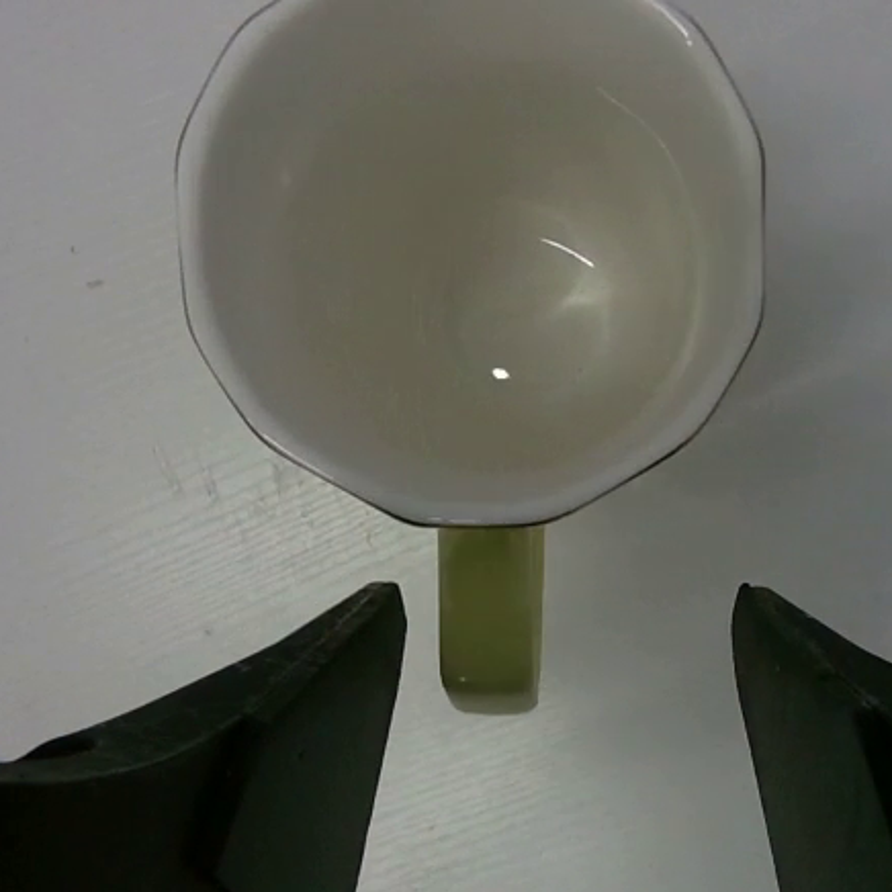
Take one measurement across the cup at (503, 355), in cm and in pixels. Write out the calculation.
Physical size: about 7.5 cm
Opposite edges: (205, 355), (743, 355)
Apparent size = 743 - 205 = 538 px
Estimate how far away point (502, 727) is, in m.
0.232
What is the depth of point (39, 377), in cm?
22.5
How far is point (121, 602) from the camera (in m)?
0.230
